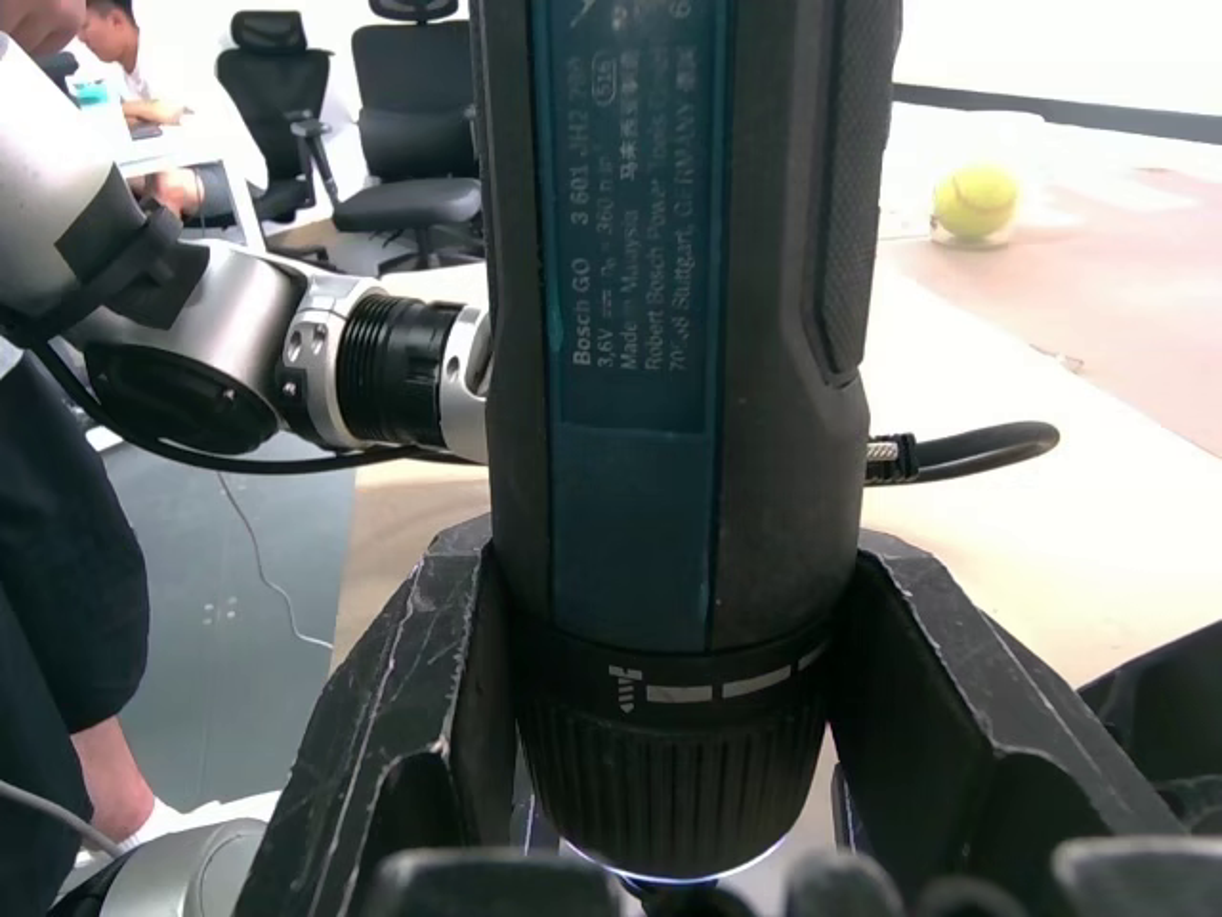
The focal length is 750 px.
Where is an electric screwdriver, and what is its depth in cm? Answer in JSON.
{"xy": [684, 148], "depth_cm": 5.8}
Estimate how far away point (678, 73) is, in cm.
5.7
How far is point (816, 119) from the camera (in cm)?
5.8
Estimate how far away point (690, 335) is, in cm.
6.1
